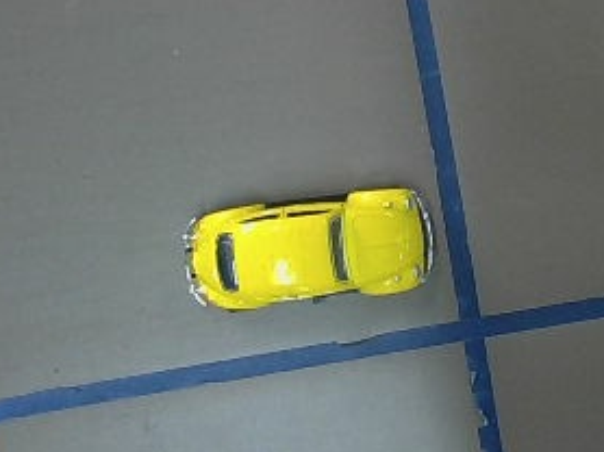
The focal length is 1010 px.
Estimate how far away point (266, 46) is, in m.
0.458
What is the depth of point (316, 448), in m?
0.468
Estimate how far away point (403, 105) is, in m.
0.460
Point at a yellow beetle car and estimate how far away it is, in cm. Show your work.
Location: (257, 255)
Edges: (188, 263), (430, 236)
Apparent size = sqrt((430 - 188)^2 + (263 - 236)^2) = 244 px
Actual size ≈ 10.9 cm
Depth = focal length * actual size / apparent size = 1010 * 10.9 / 244 = 45.1 cm
